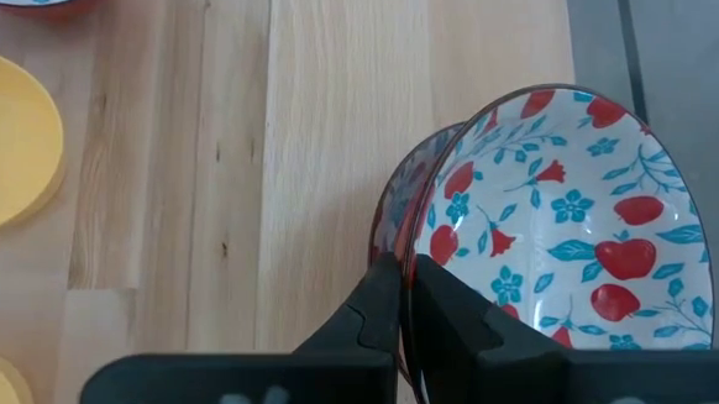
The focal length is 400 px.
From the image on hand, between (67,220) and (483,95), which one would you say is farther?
(67,220)

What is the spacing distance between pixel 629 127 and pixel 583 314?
7.4cm

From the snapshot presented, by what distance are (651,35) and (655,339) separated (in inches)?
88.86

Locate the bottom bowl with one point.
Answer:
(402, 209)

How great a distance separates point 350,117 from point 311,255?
2.77 inches

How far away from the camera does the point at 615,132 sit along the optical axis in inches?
5.71

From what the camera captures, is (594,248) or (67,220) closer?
(594,248)

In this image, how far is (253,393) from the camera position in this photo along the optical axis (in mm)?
37

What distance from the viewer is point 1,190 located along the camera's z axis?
267 mm

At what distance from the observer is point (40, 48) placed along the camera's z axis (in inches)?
11.51

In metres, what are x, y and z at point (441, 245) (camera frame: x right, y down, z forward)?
(0.030, 0.016, 0.147)

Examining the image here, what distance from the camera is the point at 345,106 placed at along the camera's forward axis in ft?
0.658

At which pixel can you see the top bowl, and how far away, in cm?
[562, 215], 16.5 cm

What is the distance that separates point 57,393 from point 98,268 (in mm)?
81

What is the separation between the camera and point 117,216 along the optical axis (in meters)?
0.290

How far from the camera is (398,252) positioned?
104 millimetres

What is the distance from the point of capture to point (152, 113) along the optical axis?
309 millimetres

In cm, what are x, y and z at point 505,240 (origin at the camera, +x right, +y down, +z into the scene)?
(6.0, 1.6, 16.3)

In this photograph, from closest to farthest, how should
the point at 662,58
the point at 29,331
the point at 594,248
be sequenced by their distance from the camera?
1. the point at 594,248
2. the point at 29,331
3. the point at 662,58
